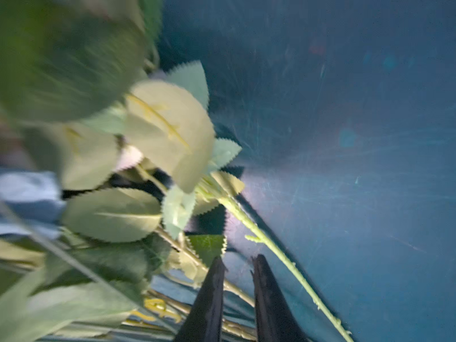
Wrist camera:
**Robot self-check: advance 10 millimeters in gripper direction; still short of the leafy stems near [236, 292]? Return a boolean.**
true

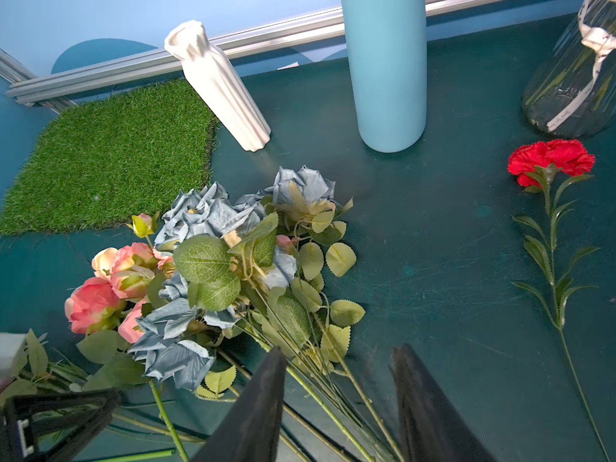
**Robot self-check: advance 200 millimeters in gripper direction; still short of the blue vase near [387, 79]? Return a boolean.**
true

